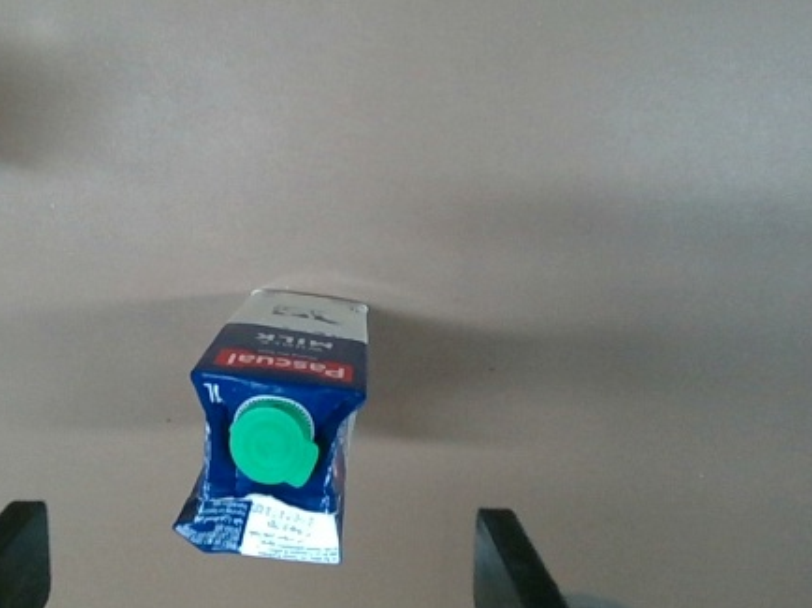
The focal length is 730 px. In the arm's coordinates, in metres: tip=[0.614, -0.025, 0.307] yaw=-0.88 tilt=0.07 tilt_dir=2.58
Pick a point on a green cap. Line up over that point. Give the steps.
Green cap: pixel (272, 444)
Spot straight below the gripper: (303, 397)
Gap right in the picture ≈ -0.012 m
Gap up in the picture ≈ -0.016 m
Picture right, in the arm's axes = (cos(yaw), sin(yaw)) = (cos(-0.88), sin(-0.88)) = (0.637, -0.771)
Picture up, in the arm's axes = (-sin(yaw), cos(yaw)) = (0.771, 0.637)
Move = gap right × picture right + gap up × picture up = -0.012 × (0.637, -0.771) + (-0.016) × (0.771, 0.637) = (-0.020, -0.001) m
Goal = tip + move = (0.614, -0.025) + (-0.020, -0.001) = (0.594, -0.026) m
Length of the move = √((-0.020)² + (-0.001)²) = 0.02002 m
Lined up before the move (within 0.02 m)? 0.02002 ≥ 0.02, so no
